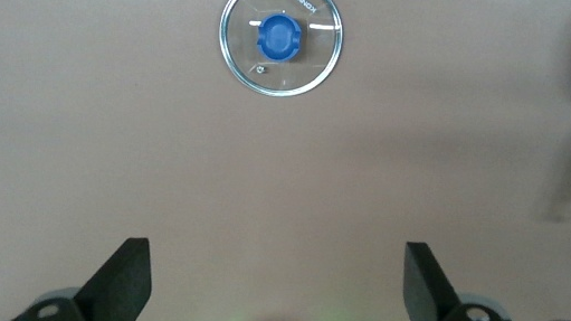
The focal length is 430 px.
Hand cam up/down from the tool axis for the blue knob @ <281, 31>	up
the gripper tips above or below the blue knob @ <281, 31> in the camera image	below
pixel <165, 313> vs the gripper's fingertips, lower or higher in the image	lower
